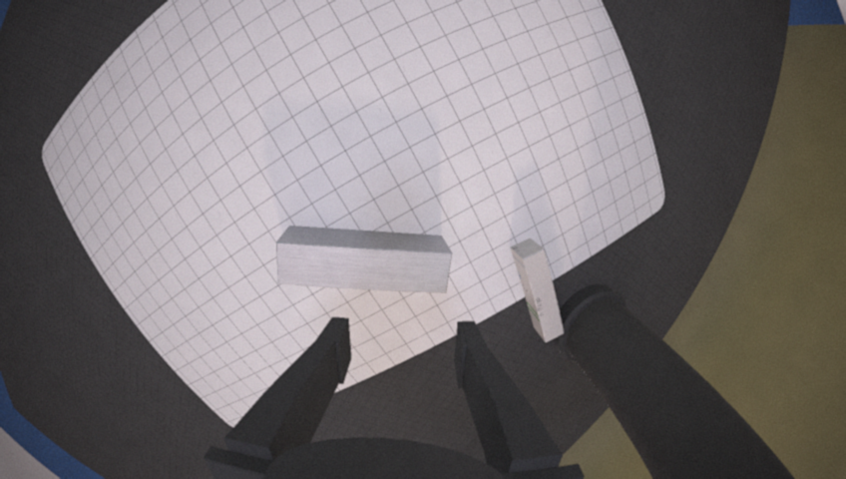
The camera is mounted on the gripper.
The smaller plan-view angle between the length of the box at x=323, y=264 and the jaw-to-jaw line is 5°.
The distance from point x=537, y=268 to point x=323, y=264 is 17.0 cm.
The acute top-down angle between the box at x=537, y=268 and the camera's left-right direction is 68°.
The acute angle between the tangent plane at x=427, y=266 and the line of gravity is 90°.
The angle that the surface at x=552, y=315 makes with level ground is 0°.
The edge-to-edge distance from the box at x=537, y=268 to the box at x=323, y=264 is 6.3 cm.
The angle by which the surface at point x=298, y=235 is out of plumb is 0°.
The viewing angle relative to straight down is 20°.
